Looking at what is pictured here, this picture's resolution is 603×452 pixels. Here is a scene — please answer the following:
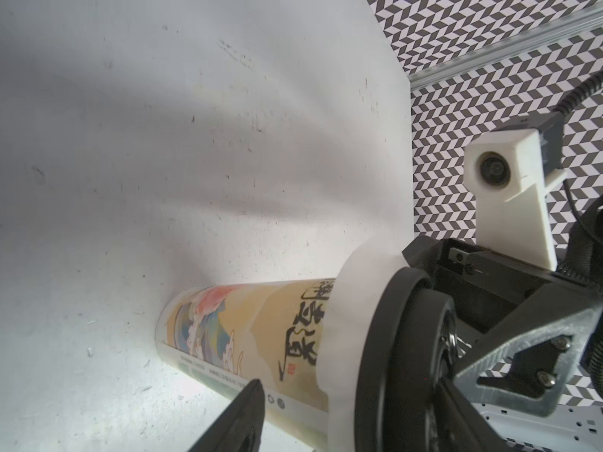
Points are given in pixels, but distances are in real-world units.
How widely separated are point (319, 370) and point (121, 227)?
6.56 inches

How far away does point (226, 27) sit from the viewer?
0.27m

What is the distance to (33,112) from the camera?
16.2 cm

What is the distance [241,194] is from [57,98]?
132 mm

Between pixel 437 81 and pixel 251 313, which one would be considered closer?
pixel 251 313

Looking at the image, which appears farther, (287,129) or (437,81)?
(437,81)

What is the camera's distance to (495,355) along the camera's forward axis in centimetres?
9.9

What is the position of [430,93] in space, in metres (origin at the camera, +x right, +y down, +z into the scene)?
(0.395, -0.375, 0.743)

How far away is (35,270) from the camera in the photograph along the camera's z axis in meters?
0.16

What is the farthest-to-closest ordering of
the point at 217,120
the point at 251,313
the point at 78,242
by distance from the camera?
the point at 217,120
the point at 78,242
the point at 251,313

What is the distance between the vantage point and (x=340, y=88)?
0.45 m

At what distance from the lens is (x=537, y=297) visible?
0.370 ft

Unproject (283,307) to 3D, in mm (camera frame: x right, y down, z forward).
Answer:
(-8, 37, 121)

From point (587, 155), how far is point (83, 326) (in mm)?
899

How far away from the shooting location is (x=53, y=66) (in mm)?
170

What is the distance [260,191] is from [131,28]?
148mm

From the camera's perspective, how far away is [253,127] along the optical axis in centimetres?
28.6

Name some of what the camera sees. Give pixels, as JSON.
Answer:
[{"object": "leak-proof paper", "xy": [352, 298]}]
